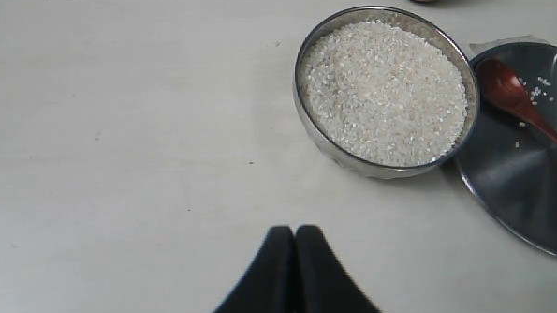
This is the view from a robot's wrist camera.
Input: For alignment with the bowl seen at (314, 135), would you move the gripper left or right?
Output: right
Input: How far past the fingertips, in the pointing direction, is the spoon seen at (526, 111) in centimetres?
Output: 28.1
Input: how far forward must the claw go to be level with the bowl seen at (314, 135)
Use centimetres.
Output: 20.7
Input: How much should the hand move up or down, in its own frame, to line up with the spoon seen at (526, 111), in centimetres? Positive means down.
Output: 4.7
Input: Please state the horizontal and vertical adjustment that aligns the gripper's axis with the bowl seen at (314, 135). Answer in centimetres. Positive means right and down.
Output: (1.6, 4.1)
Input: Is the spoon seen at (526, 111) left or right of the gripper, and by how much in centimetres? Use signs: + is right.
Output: 20.3
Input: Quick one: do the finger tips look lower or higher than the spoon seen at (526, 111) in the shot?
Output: lower
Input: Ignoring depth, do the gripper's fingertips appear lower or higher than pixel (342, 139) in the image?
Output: lower
